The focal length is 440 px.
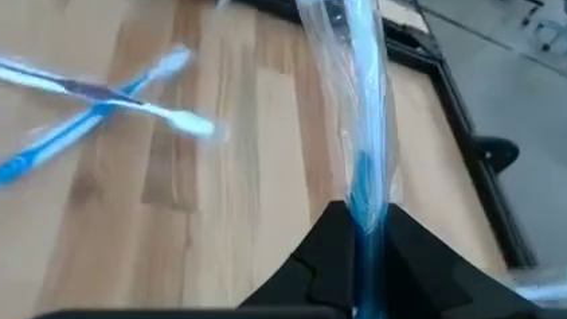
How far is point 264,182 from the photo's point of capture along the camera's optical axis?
36.4cm

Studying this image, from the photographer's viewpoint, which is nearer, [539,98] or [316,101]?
[316,101]

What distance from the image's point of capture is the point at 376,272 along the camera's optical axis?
89mm

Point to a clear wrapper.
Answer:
[343, 62]

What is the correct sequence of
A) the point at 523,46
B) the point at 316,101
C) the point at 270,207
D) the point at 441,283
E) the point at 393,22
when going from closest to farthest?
1. the point at 441,283
2. the point at 270,207
3. the point at 316,101
4. the point at 393,22
5. the point at 523,46

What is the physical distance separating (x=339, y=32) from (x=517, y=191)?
2466 millimetres

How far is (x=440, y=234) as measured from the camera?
41.8 centimetres

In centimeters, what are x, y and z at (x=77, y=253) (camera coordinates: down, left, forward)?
(5.6, 12.1, 27.1)

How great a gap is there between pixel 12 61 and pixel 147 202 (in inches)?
5.72

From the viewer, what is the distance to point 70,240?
0.273 metres

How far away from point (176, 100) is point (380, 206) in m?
0.311

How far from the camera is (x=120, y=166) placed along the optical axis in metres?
0.317

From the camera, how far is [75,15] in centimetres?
38.7

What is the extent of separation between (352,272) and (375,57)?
0.158 feet

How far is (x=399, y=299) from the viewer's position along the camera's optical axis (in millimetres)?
76

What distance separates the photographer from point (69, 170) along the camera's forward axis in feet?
0.985

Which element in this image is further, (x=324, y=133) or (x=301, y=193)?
(x=324, y=133)

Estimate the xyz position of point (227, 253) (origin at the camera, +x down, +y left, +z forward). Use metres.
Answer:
(0.066, 0.038, 0.312)
